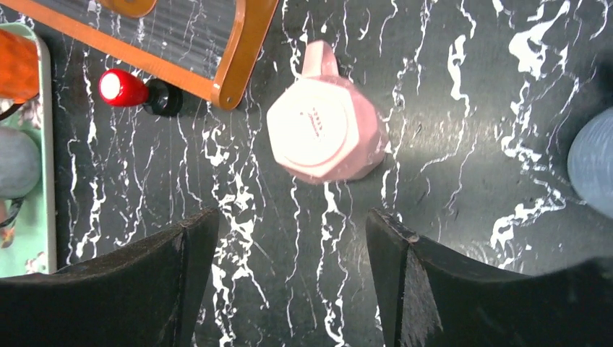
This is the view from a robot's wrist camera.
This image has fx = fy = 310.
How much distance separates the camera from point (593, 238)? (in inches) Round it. 10
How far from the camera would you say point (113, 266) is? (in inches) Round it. 3
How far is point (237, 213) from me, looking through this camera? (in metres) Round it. 0.34
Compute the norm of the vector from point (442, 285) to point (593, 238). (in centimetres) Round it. 26
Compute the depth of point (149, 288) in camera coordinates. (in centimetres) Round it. 8
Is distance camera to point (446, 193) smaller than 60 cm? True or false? true
